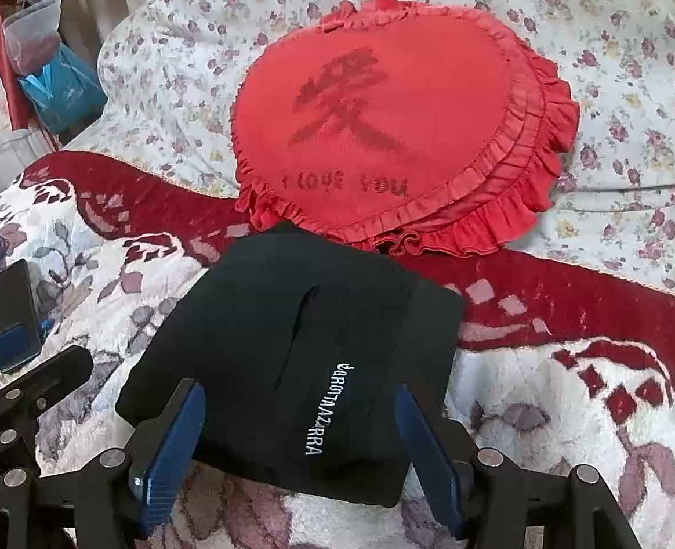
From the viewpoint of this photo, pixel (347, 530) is 164 mm away.
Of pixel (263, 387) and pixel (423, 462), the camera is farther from pixel (263, 387).
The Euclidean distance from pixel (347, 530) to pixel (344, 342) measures 114 mm.
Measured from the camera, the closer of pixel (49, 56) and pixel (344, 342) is pixel (344, 342).
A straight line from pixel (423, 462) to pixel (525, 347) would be 182 mm long.
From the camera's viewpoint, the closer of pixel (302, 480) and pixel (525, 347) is pixel (302, 480).
